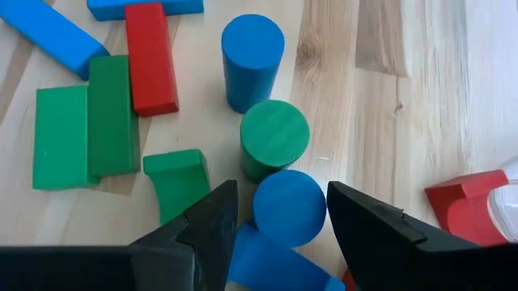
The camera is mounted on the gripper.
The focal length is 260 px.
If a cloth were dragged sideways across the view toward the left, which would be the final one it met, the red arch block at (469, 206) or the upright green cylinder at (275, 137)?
the upright green cylinder

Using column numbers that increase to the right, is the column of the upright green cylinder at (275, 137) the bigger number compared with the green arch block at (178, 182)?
yes

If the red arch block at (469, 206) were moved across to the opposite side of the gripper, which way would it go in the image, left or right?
left

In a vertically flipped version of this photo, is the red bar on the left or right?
left

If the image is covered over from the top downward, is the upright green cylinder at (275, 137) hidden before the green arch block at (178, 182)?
yes

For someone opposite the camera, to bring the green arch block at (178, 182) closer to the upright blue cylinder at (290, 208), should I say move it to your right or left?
left

